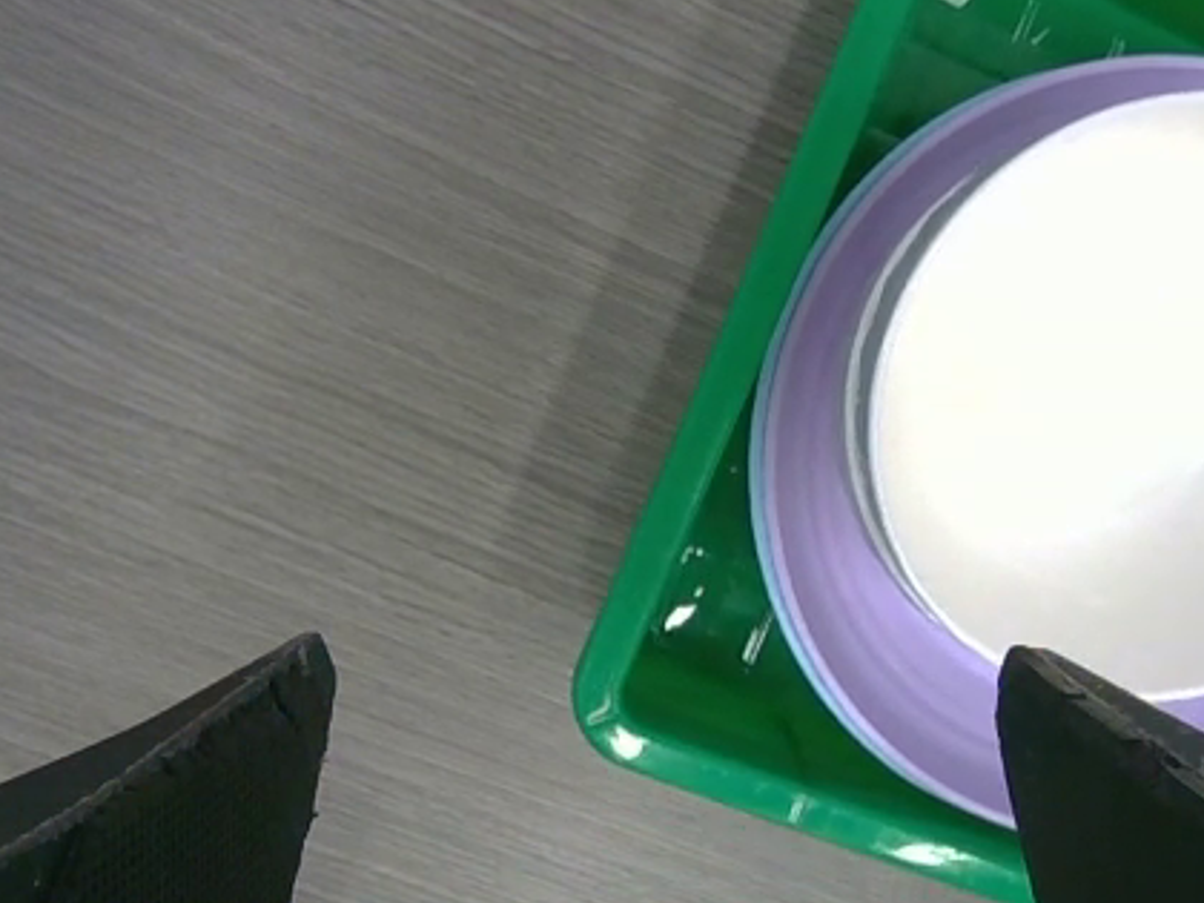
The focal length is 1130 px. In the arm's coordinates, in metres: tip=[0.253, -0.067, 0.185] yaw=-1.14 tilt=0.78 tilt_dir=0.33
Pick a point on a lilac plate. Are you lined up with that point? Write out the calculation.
Lilac plate: pixel (887, 669)
Spot straight below the gripper: (634, 561)
Offset right in the image ≈ 0.059 m
Offset up in the image ≈ -0.027 m
Image right, in the arm's axes = (cos(yaw), sin(yaw)) = (cos(-1.14), sin(-1.14)) = (0.418, -0.909)
Image up, in the arm's axes = (-sin(yaw), cos(yaw)) = (0.909, 0.418)
Move = offset right × image right + offset up × image up = 0.059 × (0.418, -0.909) + (-0.027) × (0.909, 0.418) = (0.000, -0.065) m
Target = tip + move = (0.253, -0.067) + (0.000, -0.065) = (0.253, -0.132) m
Length of the move = √(0.000² + (-0.065)²) = 0.065 m
Lined up (within 0.02 m)? 0.065 ≥ 0.02, so no
